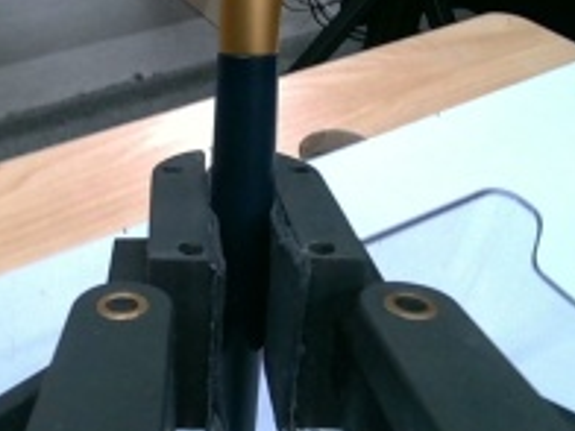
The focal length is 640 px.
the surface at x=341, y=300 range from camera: 3.2 in
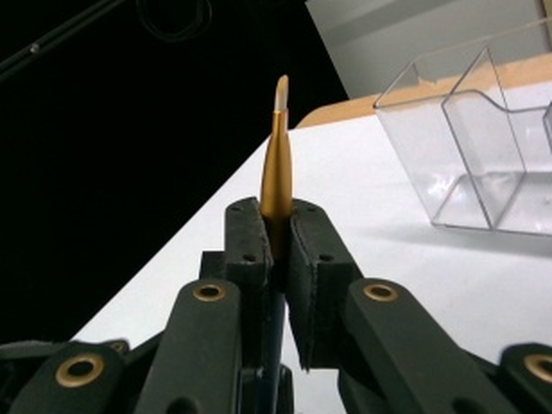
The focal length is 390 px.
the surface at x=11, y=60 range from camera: 37.3 in
